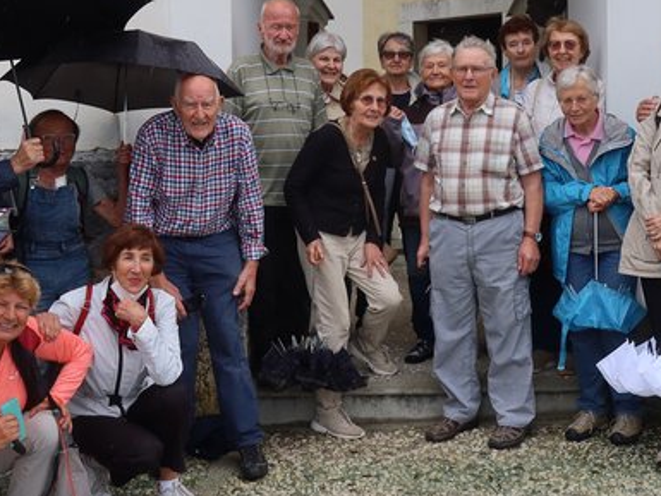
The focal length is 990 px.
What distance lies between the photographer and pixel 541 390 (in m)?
4.77

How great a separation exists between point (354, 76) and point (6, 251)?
177cm

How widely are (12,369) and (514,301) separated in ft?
6.99

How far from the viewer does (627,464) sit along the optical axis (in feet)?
13.5

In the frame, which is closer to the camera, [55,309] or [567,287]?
[55,309]

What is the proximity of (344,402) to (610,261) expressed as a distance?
4.68 ft

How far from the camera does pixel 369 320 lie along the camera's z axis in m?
4.75

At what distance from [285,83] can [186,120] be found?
0.75 m

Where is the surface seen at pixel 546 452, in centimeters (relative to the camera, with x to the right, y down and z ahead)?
(94, 89, 430)

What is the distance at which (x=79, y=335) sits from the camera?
3.68 meters

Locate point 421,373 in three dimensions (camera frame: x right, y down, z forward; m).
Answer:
(0.45, 0.63, 4.93)

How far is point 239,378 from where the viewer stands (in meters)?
4.17

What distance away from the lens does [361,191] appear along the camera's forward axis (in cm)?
450

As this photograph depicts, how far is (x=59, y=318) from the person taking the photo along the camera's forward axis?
369 centimetres

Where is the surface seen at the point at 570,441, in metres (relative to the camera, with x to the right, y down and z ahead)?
(1.07, 0.87, 4.42)

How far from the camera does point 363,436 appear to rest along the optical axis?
180 inches

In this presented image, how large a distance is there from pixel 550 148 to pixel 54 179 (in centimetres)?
216

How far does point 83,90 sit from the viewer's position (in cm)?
435

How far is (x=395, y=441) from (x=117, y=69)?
208 cm

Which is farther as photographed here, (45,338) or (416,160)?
(416,160)

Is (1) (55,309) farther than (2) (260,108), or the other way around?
(2) (260,108)
